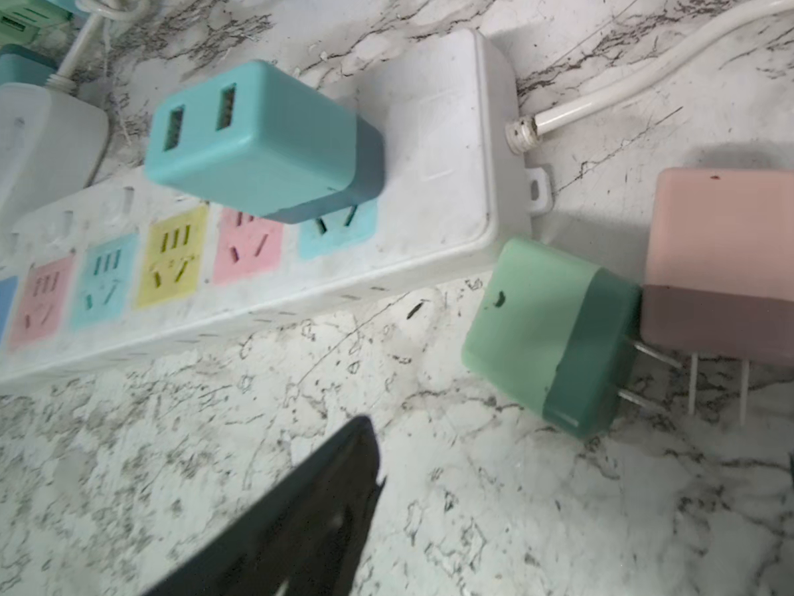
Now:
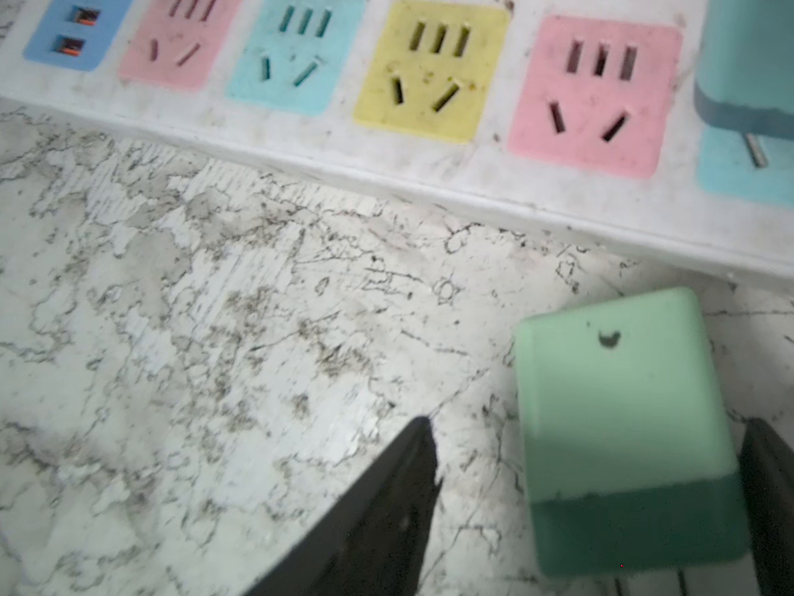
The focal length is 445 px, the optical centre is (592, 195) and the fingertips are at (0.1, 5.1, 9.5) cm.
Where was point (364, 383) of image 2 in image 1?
[210, 469]
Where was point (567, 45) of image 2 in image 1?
[235, 211]
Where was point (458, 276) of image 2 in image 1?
[250, 369]
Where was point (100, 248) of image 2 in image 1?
[37, 485]
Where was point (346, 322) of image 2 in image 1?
[193, 438]
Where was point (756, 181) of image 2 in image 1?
[322, 242]
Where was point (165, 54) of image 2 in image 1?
[34, 320]
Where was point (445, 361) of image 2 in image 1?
[252, 426]
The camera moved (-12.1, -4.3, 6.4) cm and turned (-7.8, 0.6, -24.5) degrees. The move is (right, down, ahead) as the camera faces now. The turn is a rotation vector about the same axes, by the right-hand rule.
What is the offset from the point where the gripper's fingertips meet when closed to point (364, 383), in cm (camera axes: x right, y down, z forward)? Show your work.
In image 1: (210, 469)
Lens distortion: small
With the camera's turn undone = (210, 469) rotated by (7.8, -0.6, 24.5) degrees = (155, 224)
Parallax in x = 155 − 364 = -209 px
Pixels from centre = 155 − 592 = -437 px
Depth = (focal length × move right − pixels from centre × move ahead) ÷ parallax = (445 × (-12.1) − (-437) × 6.4) ÷ (-209) = (-5384.5 − (-2796.8)) ÷ (-209) = -2587.7 ÷ (-209) = 12.4 cm
Right of the camera ≈ -6.4 cm
Down from the camera ≈ 4.8 cm
From the fingertips = (right, down, depth) − fingertips = (-6.4, 4.8, 12.4) − (0.1, 5.1, 9.5) = (-6.5, -0.3, 2.9) cm
Would closing now pinch that exact spot? no
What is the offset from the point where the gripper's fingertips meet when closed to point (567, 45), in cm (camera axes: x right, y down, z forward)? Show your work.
In image 1: (235, 211)
Lens distortion: small
With the camera's turn undone = (235, 211) rotated by (7.8, -0.6, 24.5) degrees = (257, -5)
Parallax in x = 257 − 567 = -310 px
Pixels from centre = 257 − 592 = -335 px
Depth = (focal length × move right − pixels from centre × move ahead) ÷ parallax = (445 × (-12.1) − (-335) × 6.4) ÷ (-310) = (-5384.5 − (-2144)) ÷ (-310) = -3240.5 ÷ (-310) = 10.5 cm
Right of the camera ≈ -0.6 cm
Down from the camera ≈ -3.3 cm
From the fingertips = (right, down, depth) − fingertips = (-0.6, -3.3, 10.5) − (0.1, 5.1, 9.5) = (-0.7, -8.4, 1.0) cm
Would closing now pinch that exact spot? no
